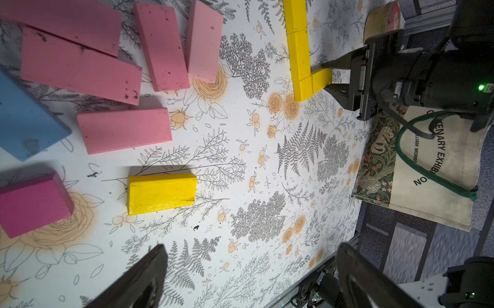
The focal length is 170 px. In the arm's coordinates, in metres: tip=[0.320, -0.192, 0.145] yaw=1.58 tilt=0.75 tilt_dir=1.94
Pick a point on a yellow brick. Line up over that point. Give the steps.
Yellow brick: at (297, 37)
Where the gripper would land: (178, 187)
Error right in the image ~ 0.175 m
Error up in the image ~ 0.162 m
Image right, in the arm's axes = (cos(yaw), sin(yaw)) = (cos(1.58), sin(1.58)) = (-0.009, 1.000)
Image up, in the arm's axes = (-sin(yaw), cos(yaw)) = (-1.000, -0.009)
Move = error right * image right + error up * image up = 0.175 * (-0.009, 1.000) + 0.162 * (-1.000, -0.009) = (-0.164, 0.174) m
Goal = tip + move = (0.320, -0.192) + (-0.164, 0.174) = (0.156, -0.018) m
Length of the move = sqrt((-0.164)**2 + 0.174**2) = 0.239 m
Lined up before moving (within 0.02 m)? 0.239 >= 0.02, so no
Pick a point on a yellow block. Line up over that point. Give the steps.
Yellow block: at (157, 193)
Where the gripper would land: (178, 187)
Error right in the image ~ -0.019 m
Error up in the image ~ 0.000 m
Image right, in the arm's axes = (cos(yaw), sin(yaw)) = (cos(1.58), sin(1.58)) = (-0.009, 1.000)
Image up, in the arm's axes = (-sin(yaw), cos(yaw)) = (-1.000, -0.009)
Move = error right * image right + error up * image up = -0.019 * (-0.009, 1.000) + 0.000 * (-1.000, -0.009) = (0.000, -0.019) m
Goal = tip + move = (0.320, -0.192) + (0.000, -0.019) = (0.320, -0.211) m
Length of the move = sqrt(0.000**2 + (-0.019)**2) = 0.019 m
Lined up before moving (within 0.02 m)? 0.019 < 0.02, so yes
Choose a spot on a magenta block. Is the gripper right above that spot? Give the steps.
Magenta block: at (155, 17)
Where the gripper would land: (178, 187)
Error right in the image ~ -0.006 m
Error up in the image ~ 0.138 m
Image right, in the arm's axes = (cos(yaw), sin(yaw)) = (cos(1.58), sin(1.58)) = (-0.009, 1.000)
Image up, in the arm's axes = (-sin(yaw), cos(yaw)) = (-1.000, -0.009)
Move = error right * image right + error up * image up = -0.006 * (-0.009, 1.000) + 0.138 * (-1.000, -0.009) = (-0.138, -0.007) m
Goal = tip + move = (0.320, -0.192) + (-0.138, -0.007) = (0.182, -0.199) m
Length of the move = sqrt((-0.138)**2 + (-0.007)**2) = 0.138 m
Lined up (within 0.02 m)? 0.138 >= 0.02, so no
